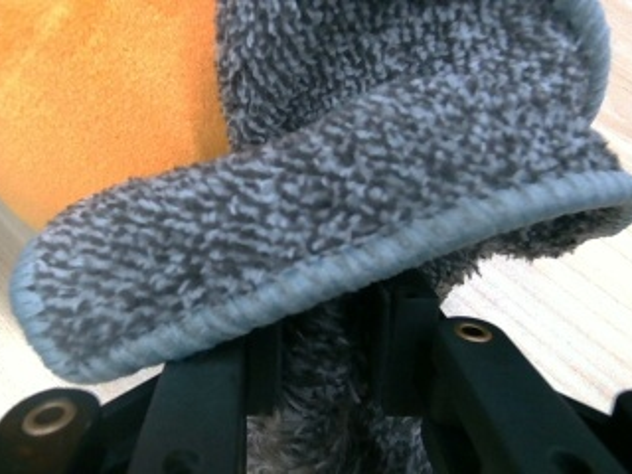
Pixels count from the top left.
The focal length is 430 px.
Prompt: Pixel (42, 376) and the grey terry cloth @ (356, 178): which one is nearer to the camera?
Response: the grey terry cloth @ (356, 178)

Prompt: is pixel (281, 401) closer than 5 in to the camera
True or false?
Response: true

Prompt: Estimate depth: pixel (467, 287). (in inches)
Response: 6.8 in

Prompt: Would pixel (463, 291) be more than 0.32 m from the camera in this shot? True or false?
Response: false

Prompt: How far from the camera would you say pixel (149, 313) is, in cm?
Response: 6.4 cm

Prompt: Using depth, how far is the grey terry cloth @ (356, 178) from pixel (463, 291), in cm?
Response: 12.0 cm

